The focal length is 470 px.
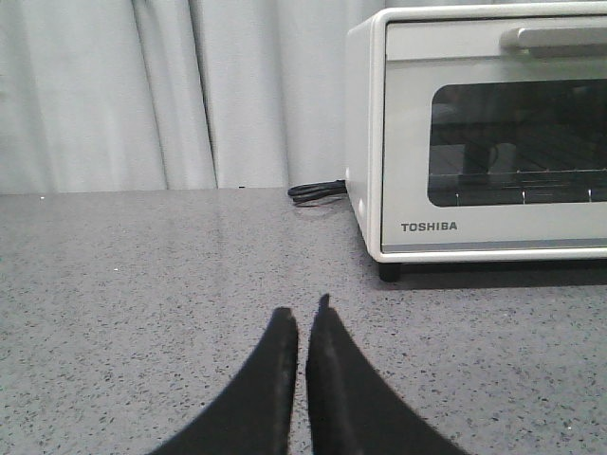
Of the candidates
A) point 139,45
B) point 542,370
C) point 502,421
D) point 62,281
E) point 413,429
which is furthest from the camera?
point 139,45

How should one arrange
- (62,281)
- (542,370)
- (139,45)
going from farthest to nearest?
(139,45) > (62,281) > (542,370)

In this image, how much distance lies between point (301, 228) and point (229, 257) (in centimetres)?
9.5

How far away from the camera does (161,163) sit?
671mm

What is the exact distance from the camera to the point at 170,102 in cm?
64.4

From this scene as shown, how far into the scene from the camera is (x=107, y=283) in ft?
1.31

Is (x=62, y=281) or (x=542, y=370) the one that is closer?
(x=542, y=370)

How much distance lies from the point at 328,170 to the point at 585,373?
0.47 meters

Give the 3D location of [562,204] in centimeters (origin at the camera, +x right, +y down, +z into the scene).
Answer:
(18.6, -0.3, 34.0)

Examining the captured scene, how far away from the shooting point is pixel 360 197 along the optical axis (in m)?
0.40

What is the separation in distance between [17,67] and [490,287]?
64.6 centimetres

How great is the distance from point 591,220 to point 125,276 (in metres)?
0.38

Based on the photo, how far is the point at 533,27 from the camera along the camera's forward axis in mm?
301

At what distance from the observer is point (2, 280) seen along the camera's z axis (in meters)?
0.42

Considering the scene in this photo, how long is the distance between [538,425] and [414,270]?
0.17 m

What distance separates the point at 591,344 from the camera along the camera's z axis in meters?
0.29

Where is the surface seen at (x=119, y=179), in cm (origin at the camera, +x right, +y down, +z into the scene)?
(-26.4, -4.1, 67.5)

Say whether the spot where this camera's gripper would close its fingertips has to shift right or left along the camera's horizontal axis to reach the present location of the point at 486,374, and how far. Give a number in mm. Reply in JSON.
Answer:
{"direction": "right", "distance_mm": 104}

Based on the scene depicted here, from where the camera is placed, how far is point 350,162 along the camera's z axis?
0.48 m

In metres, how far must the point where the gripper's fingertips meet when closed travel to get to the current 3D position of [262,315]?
0.23

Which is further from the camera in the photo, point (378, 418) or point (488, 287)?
point (488, 287)

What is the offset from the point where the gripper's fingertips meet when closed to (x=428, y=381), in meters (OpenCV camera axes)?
(0.070, 0.064, 0.149)

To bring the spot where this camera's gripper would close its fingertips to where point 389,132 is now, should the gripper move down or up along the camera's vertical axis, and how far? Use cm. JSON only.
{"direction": "up", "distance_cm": 8.6}

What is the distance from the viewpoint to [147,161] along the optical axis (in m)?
0.67

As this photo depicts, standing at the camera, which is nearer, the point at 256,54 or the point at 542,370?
the point at 542,370

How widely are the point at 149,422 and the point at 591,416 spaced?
22.4 cm

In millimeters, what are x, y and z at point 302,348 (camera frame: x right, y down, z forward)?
(0, 31, 105)
